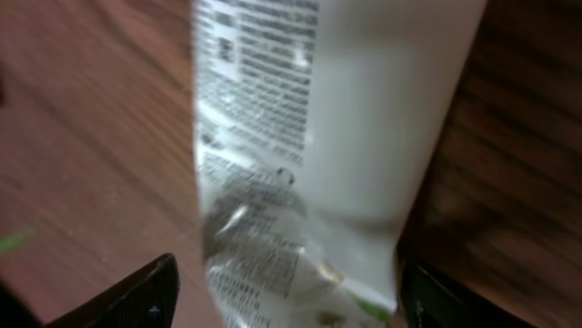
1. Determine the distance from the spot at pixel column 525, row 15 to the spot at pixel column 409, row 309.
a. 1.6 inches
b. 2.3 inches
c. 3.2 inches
c
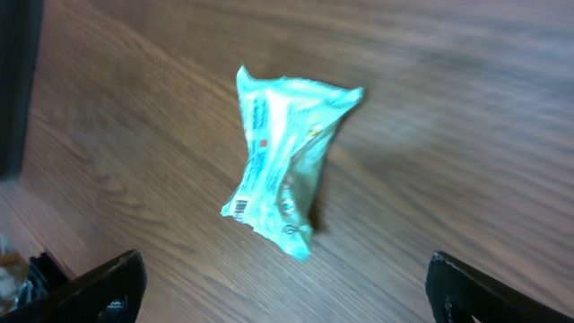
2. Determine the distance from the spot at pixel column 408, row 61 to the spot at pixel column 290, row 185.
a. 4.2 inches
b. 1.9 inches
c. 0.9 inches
a
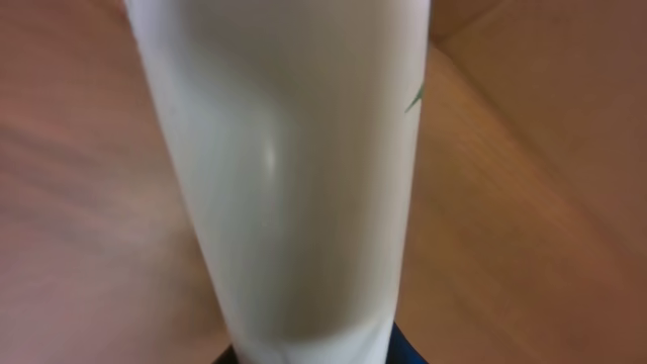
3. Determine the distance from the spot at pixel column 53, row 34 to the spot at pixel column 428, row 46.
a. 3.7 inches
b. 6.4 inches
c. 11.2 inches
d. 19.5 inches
c
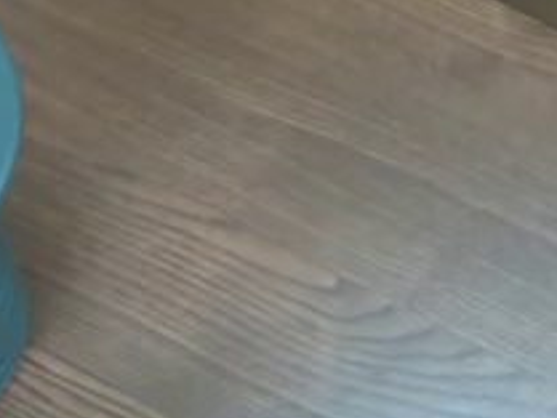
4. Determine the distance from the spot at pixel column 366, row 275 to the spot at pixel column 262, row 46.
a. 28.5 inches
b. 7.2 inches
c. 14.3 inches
b
